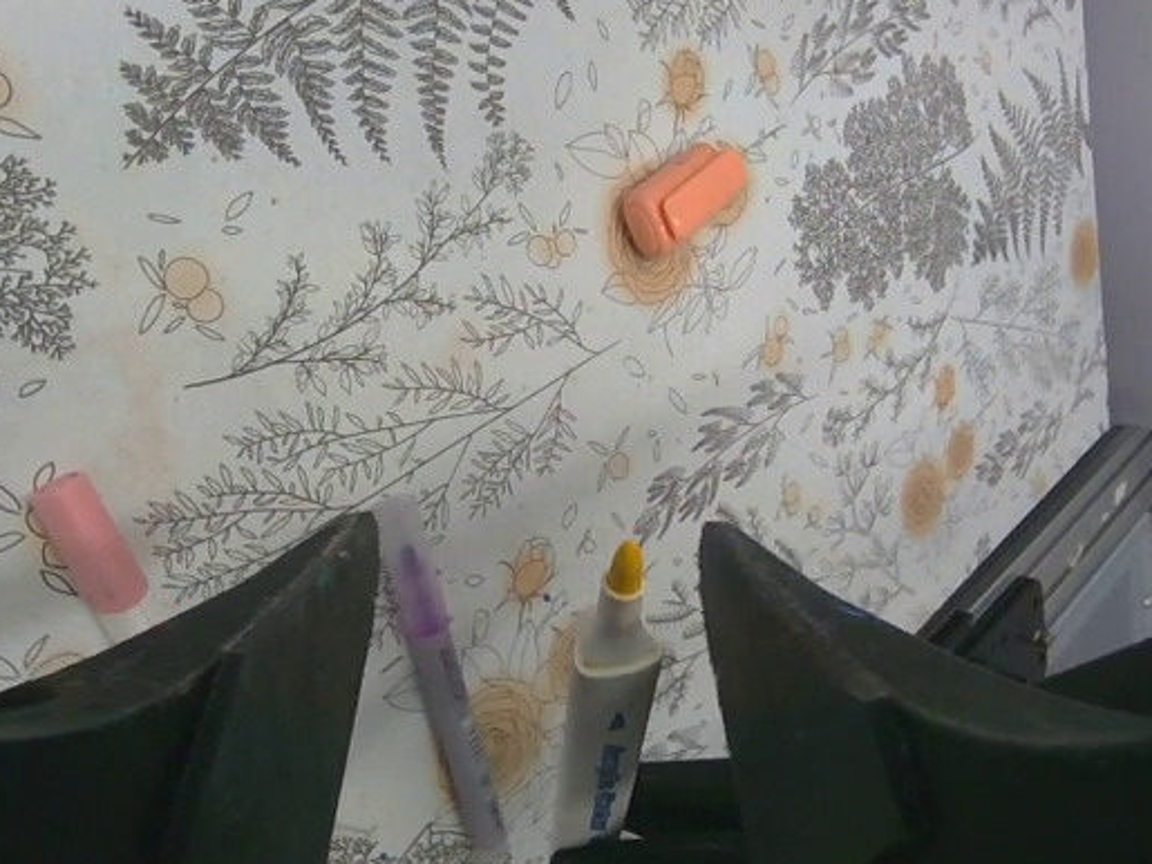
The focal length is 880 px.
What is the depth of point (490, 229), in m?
0.255
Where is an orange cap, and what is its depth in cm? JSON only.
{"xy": [683, 198], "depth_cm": 27.8}
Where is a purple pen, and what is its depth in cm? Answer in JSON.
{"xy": [432, 670], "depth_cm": 25.2}
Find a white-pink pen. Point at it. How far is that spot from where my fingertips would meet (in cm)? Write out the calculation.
Where the fingertips would meet: pixel (535, 537), depth ≈ 14.9 cm
White-pink pen: pixel (88, 542), depth ≈ 18.8 cm
Ahead = object depth - fingertip depth = 18.8 - 14.9 = 3.9 cm
Right of the fingertips ≈ -9.7 cm
Down from the fingertips ≈ 0.6 cm
Total distance = √(ahead² + right² + down²) = √(3.9² + (-9.7)² + 0.6²) = 10.5 cm
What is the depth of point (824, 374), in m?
0.364
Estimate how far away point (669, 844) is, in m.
0.153
